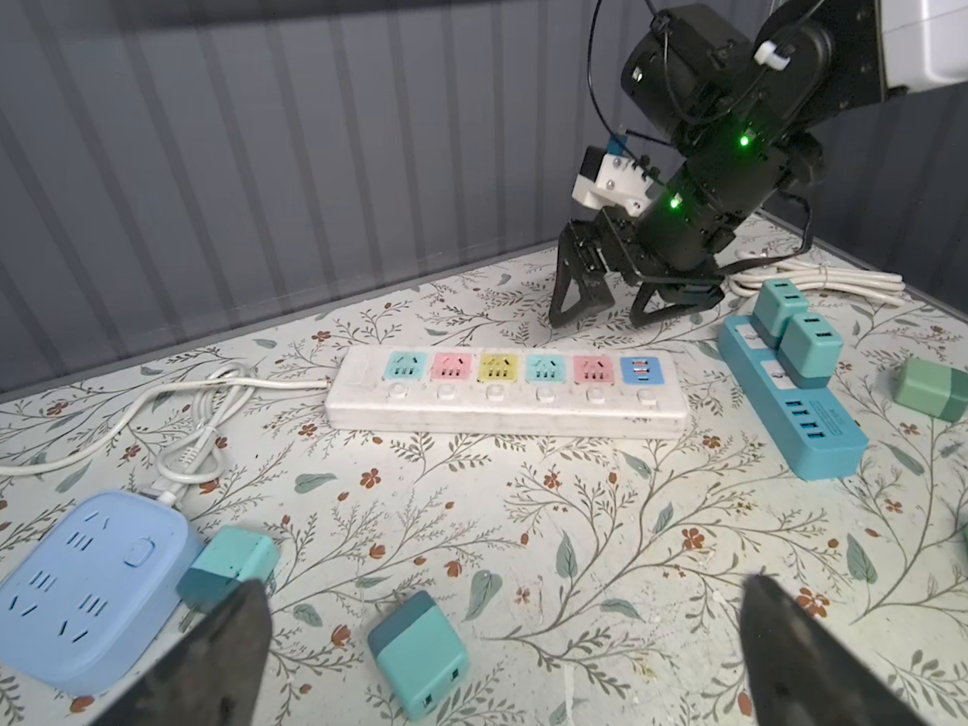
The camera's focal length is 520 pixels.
Query: If the teal plug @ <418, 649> were moved across to the opposite side of the gripper, which way would it go in the image, right or left?
1. left
2. right
Result: 2
Query: With +z pointing forward from the camera, does the teal plug have the lesser z coordinate compared with the white power strip @ <505, 392>?
1. yes
2. no
Result: 1
Query: Reading the picture as a north-up map, is the white power strip @ <505, 392> further south than the teal plug?
1. no
2. yes
Result: 1
Query: Is it false that the white power strip @ <505, 392> is closer to the camera than the teal plug?
1. yes
2. no
Result: 1
Query: If you listed the objects in the order a Hebrew reader scans a line, which comes last, the blue power strip @ <820, 440> or the teal plug?
1. the teal plug
2. the blue power strip
Result: 1
Query: Would a robot that believes the blue power strip @ <820, 440> is further left than the white power strip @ <505, 392> in this view be mistaken?
1. no
2. yes
Result: 2
